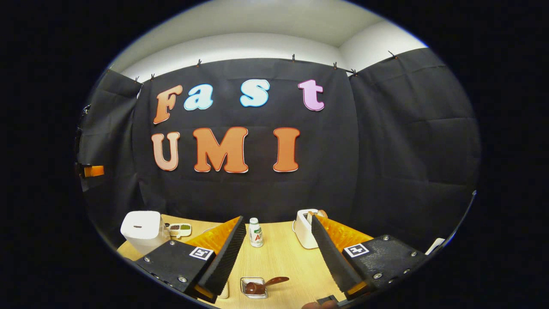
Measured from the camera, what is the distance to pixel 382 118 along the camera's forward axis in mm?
654

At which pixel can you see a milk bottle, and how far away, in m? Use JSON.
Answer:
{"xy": [256, 231], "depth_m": 0.525}

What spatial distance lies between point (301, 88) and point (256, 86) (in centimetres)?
30.4

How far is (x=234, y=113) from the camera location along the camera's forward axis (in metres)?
0.791

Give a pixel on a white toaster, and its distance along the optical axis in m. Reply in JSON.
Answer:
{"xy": [305, 227], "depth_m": 0.522}

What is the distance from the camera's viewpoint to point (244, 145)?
812 millimetres

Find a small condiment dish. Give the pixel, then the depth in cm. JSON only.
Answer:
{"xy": [179, 230], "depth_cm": 56.0}

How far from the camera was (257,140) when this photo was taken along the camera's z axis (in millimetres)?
819

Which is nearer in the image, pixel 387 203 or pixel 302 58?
pixel 387 203

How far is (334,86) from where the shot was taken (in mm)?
857

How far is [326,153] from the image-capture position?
87.0 cm

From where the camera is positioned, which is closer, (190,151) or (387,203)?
(387,203)

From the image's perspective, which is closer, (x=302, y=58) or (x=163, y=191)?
(x=163, y=191)

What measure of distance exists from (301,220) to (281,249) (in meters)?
0.197

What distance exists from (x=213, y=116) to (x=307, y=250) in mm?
998

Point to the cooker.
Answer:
[143,227]

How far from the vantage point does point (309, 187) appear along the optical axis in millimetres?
877

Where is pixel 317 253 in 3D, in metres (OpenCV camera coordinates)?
(0.186, 0.498, 0.457)

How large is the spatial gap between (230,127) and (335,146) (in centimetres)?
69.6

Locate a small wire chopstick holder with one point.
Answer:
[254,287]

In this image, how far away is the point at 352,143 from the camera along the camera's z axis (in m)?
0.878

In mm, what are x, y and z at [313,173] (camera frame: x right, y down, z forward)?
(242, 120, 872)
